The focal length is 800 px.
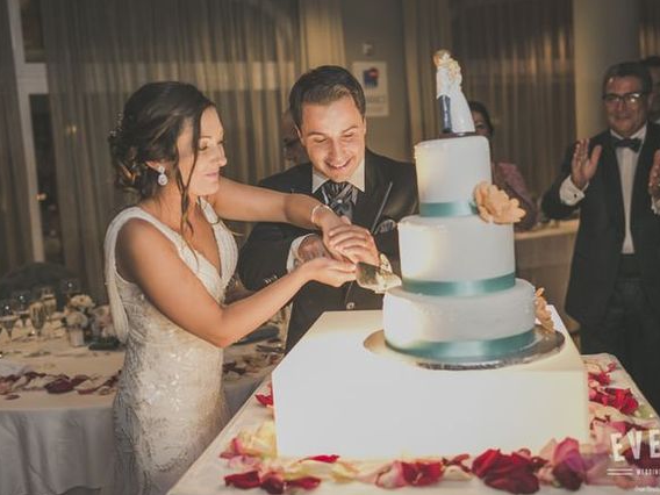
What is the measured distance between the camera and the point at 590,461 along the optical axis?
152 cm

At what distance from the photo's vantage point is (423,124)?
8195 mm

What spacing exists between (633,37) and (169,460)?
210 inches

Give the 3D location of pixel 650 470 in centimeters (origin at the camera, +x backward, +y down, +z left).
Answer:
(-151, 42, -60)

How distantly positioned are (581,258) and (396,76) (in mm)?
4577

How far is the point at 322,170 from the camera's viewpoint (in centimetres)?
251

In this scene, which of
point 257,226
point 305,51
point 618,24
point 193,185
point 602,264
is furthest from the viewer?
point 305,51

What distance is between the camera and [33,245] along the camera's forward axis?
6786mm

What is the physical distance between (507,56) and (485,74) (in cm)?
34

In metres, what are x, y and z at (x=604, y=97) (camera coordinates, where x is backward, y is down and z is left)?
(-4.00, -0.75, -1.37)

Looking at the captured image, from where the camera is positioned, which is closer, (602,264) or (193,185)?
(193,185)

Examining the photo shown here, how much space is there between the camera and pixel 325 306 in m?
2.66

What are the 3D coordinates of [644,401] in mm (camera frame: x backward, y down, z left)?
(-1959, 376, -767)

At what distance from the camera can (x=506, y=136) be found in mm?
8730

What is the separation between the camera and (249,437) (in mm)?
1814

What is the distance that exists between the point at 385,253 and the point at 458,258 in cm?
86

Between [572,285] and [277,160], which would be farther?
[277,160]

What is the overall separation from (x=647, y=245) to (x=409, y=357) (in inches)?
102

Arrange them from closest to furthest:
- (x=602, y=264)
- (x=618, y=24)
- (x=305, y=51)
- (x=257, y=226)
(x=257, y=226) → (x=602, y=264) → (x=618, y=24) → (x=305, y=51)

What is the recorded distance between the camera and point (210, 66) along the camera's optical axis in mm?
7338

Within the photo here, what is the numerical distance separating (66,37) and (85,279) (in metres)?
2.06

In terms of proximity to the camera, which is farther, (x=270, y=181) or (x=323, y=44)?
(x=323, y=44)

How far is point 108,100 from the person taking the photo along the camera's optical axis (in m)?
6.96
